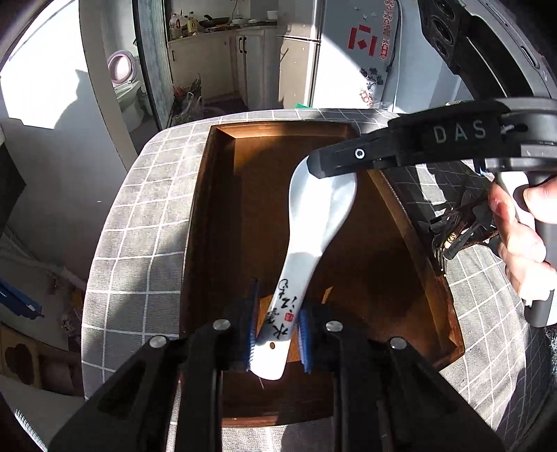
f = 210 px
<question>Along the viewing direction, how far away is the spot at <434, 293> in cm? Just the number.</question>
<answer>12.1</answer>
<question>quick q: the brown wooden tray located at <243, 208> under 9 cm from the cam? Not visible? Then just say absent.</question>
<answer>No.</answer>
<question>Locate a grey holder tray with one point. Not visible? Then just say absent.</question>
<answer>absent</answer>
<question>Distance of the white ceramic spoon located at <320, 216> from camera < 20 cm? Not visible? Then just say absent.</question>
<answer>Yes.</answer>
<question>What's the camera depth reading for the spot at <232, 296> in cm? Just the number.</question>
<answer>13.3</answer>
